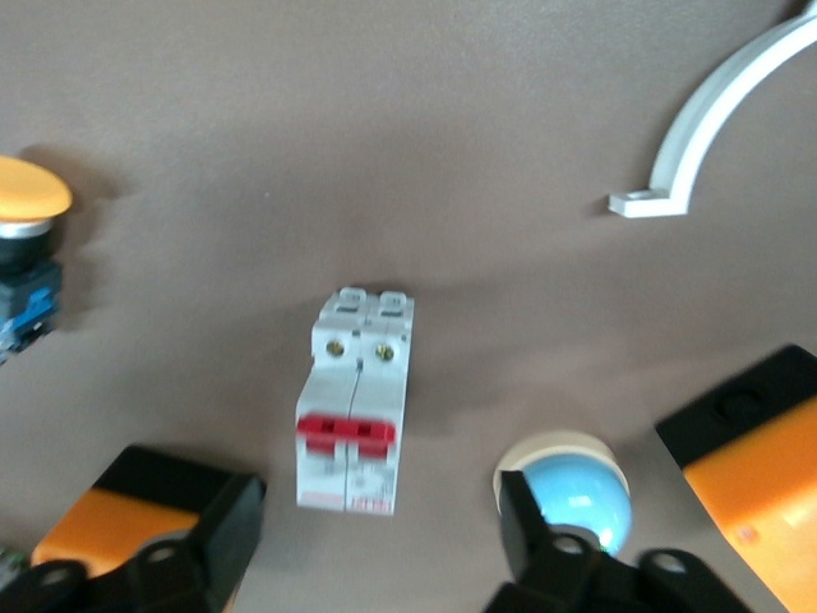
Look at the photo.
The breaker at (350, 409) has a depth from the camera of 0.16 m.
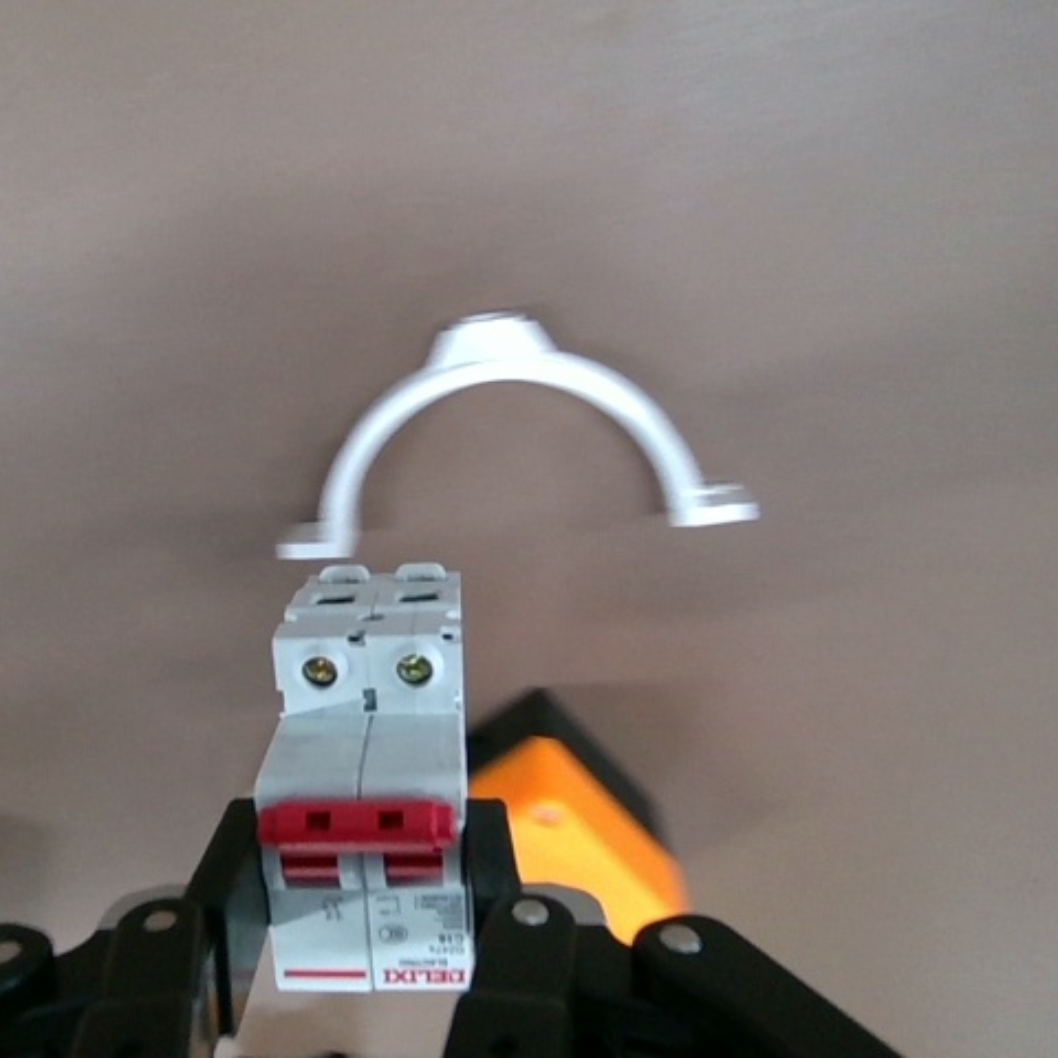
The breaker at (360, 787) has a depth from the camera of 0.14 m.
